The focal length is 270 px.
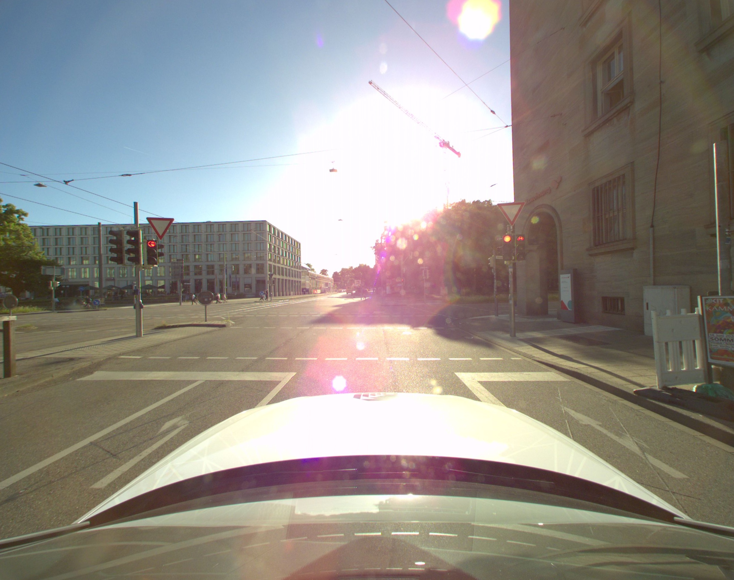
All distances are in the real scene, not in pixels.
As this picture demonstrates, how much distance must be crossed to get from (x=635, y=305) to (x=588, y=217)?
334 cm

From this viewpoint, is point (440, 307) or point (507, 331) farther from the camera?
point (440, 307)

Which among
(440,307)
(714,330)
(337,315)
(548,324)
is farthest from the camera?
(440,307)

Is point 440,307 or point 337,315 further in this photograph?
point 440,307

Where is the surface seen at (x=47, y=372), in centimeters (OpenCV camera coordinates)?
(-594, 151, 502)

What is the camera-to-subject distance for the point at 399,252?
45518 mm

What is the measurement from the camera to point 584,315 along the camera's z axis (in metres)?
9.77

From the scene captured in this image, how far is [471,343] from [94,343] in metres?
11.2

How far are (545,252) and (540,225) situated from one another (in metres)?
1.40

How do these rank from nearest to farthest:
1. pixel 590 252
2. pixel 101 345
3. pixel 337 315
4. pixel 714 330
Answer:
pixel 714 330, pixel 101 345, pixel 590 252, pixel 337 315

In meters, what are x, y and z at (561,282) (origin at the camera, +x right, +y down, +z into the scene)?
(7.20, -0.21, 10.45)

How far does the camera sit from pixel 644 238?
24.8ft

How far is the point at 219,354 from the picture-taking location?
6.74 metres

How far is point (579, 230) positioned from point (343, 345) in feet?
30.7

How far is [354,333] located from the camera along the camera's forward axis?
9893mm

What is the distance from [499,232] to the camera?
139 feet

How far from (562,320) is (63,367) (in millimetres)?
14314

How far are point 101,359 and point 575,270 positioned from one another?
14.0 m

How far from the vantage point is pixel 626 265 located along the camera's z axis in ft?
26.6

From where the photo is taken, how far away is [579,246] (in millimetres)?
9945

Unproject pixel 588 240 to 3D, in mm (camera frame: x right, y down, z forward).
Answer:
(7499, -1652, 9504)

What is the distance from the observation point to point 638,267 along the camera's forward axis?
7766mm

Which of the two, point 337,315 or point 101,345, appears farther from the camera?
point 337,315
